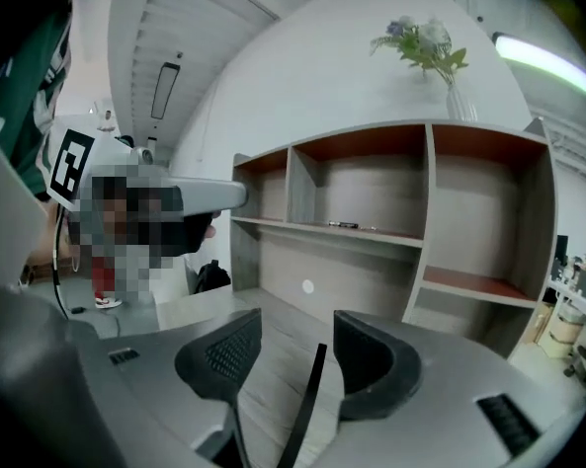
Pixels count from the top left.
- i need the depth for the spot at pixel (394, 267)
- 325 mm
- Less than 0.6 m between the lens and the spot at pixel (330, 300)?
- Yes
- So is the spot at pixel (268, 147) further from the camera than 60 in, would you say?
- No
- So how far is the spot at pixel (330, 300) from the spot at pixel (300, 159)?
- 439 mm
